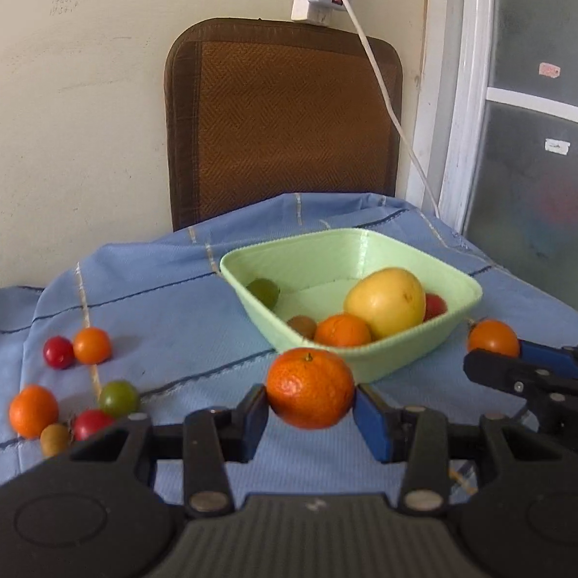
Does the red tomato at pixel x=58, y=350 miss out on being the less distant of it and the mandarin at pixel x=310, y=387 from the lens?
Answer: yes
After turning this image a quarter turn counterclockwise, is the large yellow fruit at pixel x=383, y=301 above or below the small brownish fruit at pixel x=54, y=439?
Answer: above
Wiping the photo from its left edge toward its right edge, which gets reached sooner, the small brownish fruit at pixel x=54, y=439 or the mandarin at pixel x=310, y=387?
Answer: the small brownish fruit
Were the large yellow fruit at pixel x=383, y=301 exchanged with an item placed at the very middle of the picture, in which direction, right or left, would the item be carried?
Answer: right
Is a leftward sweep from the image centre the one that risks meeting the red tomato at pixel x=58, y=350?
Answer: yes
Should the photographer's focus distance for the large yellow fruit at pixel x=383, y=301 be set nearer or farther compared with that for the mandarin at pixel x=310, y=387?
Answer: farther
